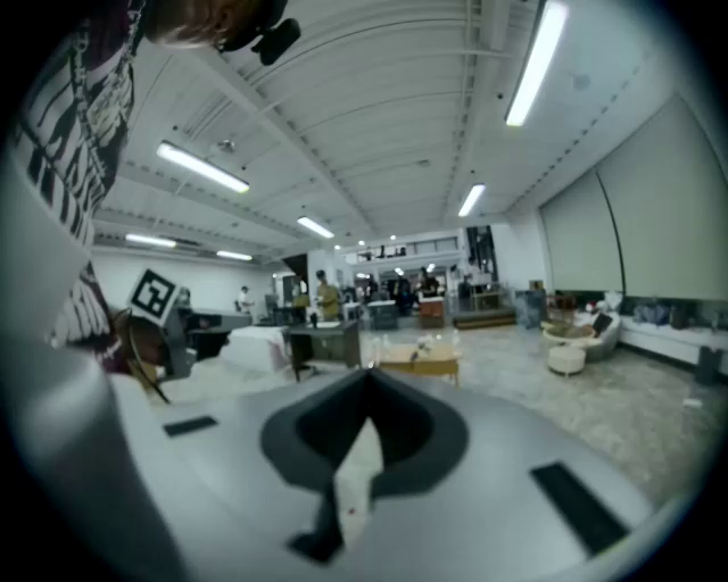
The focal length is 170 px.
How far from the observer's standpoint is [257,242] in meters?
4.59

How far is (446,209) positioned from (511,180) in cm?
151.3

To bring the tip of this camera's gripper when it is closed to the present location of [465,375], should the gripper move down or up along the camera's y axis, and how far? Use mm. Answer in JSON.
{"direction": "down", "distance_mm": 1037}

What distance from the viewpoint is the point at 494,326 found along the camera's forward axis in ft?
11.24

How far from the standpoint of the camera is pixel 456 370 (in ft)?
4.35

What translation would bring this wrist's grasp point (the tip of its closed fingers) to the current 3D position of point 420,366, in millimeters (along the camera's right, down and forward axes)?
(479, 680, 1329)

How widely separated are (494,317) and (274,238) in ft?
20.71

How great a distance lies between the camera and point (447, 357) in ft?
4.71

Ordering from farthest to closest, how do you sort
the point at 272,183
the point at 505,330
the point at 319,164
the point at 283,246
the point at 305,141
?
the point at 283,246 > the point at 505,330 > the point at 272,183 > the point at 319,164 > the point at 305,141

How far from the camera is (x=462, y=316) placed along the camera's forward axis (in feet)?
13.29

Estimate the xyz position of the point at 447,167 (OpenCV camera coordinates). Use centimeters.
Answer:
(122.3, -184.3, 218.7)

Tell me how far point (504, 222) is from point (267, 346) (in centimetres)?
610.0

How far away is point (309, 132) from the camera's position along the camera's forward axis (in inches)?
55.94

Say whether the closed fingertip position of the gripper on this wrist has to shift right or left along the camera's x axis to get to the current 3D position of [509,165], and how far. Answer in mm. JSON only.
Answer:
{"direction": "right", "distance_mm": 2273}

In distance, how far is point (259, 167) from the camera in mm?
1772

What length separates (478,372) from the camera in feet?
5.83

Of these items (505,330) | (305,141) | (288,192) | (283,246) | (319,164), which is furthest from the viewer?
(283,246)

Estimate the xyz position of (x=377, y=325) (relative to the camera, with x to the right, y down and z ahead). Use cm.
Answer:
(24.5, 113.1, 481.5)

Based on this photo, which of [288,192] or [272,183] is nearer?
[272,183]

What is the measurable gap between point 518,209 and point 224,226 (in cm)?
703.5

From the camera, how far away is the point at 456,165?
207.7 centimetres

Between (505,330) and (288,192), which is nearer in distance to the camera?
(288,192)

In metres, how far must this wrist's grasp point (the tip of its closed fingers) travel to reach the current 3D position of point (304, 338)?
2.40

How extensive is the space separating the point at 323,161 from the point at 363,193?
3.512 ft

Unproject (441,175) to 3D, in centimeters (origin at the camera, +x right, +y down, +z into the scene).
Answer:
(121.0, -183.3, 239.7)

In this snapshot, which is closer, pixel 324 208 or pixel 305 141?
pixel 305 141

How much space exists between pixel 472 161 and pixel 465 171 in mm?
193
